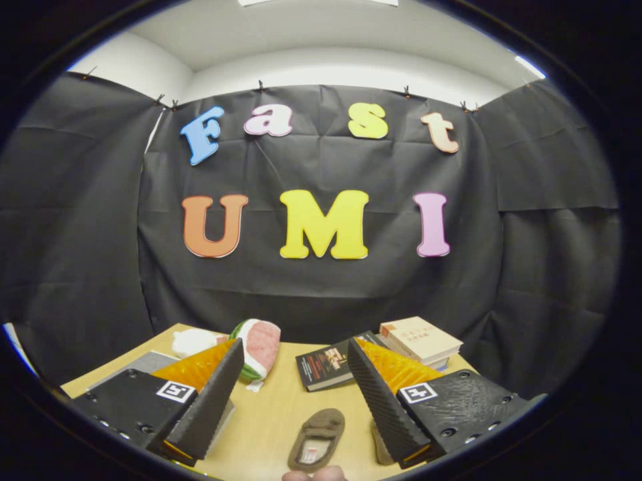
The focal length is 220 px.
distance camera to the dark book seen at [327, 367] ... 497 millimetres
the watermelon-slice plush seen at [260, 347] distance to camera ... 517 millimetres
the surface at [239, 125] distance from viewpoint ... 866 millimetres
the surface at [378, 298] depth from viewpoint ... 831 millimetres
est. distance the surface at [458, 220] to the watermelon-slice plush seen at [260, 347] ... 979 millimetres
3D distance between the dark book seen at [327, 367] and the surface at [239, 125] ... 1196 millimetres
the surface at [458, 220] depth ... 847 millimetres
